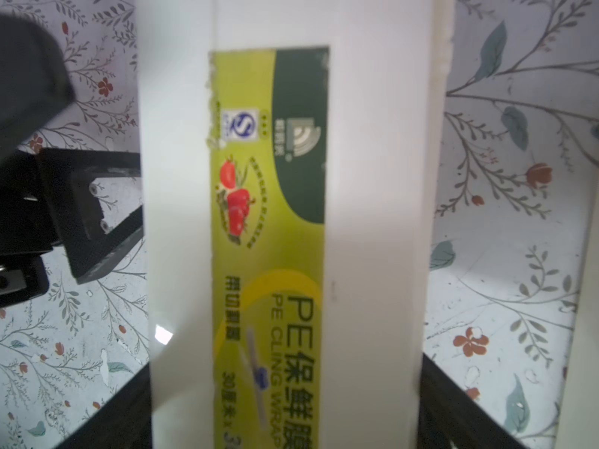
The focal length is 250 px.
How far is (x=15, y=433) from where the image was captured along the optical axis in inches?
9.89

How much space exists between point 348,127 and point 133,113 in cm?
20.5

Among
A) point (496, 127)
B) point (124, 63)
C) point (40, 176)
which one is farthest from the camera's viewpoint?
point (124, 63)

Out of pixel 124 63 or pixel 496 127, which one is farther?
pixel 124 63

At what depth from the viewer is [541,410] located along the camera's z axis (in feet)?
0.484

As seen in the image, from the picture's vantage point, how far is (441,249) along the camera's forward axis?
0.499 feet

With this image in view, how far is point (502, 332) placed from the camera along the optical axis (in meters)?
0.149

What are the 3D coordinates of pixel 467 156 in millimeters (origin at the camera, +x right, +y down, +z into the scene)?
(95, -36, 145)

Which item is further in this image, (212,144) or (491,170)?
(491,170)

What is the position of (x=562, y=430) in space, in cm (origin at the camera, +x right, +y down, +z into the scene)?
(14.3, 10.5, 14.5)

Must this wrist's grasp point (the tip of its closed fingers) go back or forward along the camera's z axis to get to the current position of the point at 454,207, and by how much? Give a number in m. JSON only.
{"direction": "forward", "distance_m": 0.053}

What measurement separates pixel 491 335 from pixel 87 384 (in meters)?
0.322

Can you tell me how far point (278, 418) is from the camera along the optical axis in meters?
0.075

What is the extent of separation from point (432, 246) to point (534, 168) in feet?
0.207

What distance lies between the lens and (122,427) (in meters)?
0.063

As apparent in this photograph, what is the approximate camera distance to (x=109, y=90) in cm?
19.5

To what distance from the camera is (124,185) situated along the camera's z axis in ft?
0.651

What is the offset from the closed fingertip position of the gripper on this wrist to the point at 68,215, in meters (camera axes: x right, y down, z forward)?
(-0.107, -0.053, 0.019)

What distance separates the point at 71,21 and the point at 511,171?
1.107 feet

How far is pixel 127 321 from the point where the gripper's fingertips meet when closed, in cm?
18.3

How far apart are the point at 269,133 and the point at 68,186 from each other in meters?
0.118

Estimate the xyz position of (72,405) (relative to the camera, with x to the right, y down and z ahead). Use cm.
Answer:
(-21.4, 15.9, 23.0)

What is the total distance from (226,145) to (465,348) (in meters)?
0.171

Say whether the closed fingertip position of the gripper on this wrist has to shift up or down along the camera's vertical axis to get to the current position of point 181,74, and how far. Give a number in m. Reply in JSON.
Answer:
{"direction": "up", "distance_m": 0.082}

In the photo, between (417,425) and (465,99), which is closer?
(417,425)

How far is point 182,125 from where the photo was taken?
59 mm

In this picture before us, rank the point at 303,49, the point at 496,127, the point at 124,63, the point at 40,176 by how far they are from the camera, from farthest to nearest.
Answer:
the point at 124,63 → the point at 496,127 → the point at 40,176 → the point at 303,49
